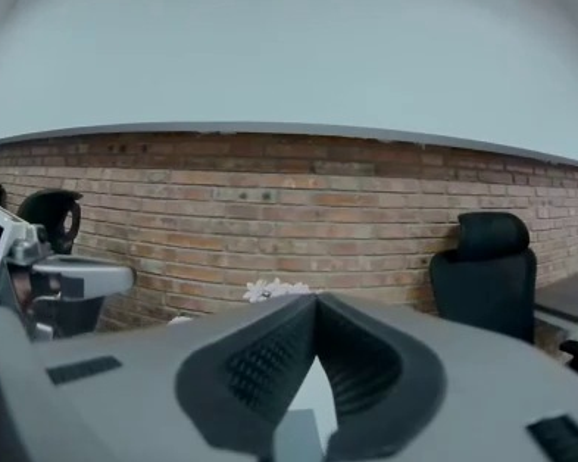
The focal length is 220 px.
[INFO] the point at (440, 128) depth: 615 millimetres
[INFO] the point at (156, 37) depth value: 632 millimetres
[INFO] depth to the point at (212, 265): 822 millimetres
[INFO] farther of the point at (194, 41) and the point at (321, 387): the point at (194, 41)
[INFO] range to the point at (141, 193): 822 millimetres
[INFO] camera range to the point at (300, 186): 789 millimetres
